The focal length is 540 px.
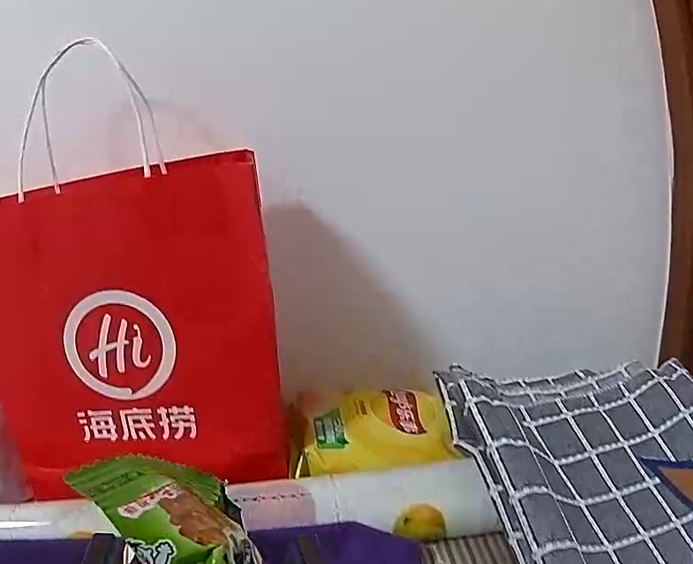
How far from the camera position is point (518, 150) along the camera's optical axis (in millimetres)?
503

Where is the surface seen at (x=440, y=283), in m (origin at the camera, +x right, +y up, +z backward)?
(0.091, 0.001, -0.522)

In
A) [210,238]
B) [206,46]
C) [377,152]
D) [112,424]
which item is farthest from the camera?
[377,152]

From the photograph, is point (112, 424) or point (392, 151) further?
point (392, 151)

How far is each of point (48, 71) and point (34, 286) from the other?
18.8cm

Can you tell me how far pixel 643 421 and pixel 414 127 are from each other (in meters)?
0.325

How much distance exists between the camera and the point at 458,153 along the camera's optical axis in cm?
49.5

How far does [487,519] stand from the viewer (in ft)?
1.233

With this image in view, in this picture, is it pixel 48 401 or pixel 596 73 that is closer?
pixel 48 401

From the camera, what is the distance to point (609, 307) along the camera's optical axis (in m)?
0.559

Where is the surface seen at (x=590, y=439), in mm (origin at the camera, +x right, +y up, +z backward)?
(210, -115, -411)

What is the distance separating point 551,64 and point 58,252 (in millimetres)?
474

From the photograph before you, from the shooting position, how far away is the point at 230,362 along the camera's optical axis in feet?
1.218

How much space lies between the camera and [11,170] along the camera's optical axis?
1.401ft

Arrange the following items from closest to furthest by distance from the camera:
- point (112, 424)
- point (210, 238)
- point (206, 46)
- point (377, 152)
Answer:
point (210, 238) < point (112, 424) < point (206, 46) < point (377, 152)

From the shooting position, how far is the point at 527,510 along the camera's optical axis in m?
0.316

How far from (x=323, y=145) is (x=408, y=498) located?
0.299 metres

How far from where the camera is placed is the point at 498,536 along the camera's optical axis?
385 mm

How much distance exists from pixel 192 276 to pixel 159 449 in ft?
0.467

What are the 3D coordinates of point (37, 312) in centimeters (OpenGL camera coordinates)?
(-21.9, -1.5, -34.5)

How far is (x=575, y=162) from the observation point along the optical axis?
1.685 feet

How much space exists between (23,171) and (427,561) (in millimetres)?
476
